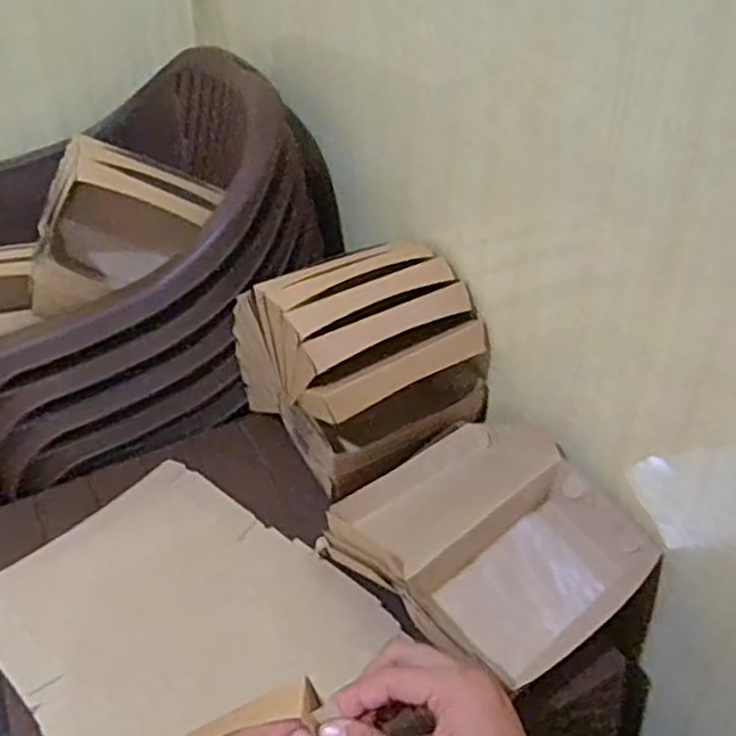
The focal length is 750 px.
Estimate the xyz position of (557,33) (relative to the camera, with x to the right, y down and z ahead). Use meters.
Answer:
(0.139, -0.245, 0.546)

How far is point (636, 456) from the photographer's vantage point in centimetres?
62.3

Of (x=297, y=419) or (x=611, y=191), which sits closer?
(x=611, y=191)

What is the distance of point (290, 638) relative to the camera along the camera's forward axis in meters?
0.63

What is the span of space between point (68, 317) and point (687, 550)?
0.65 meters

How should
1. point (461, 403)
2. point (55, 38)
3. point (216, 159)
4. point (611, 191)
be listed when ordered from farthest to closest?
point (55, 38), point (216, 159), point (461, 403), point (611, 191)

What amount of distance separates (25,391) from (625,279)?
0.61 metres

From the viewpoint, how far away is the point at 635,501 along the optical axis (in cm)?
63.8

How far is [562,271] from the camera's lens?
2.078 feet

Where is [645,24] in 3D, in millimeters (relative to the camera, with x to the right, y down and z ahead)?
(174, -215, 468)

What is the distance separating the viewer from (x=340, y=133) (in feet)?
3.03

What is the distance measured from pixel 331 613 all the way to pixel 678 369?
13.64 inches

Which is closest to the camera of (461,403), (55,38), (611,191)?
(611,191)

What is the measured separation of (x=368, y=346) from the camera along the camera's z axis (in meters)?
0.68

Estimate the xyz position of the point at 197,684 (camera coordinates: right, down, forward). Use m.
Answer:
(-0.137, 0.254, 0.606)

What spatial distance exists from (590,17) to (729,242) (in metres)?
0.18

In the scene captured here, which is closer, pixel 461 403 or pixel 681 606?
pixel 681 606

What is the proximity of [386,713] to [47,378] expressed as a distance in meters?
0.56

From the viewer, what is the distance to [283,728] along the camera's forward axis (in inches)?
15.29

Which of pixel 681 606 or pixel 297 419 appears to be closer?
pixel 681 606

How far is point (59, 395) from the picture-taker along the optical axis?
81.7 cm

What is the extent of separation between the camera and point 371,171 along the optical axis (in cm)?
87.7

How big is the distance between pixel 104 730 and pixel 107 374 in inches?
15.25
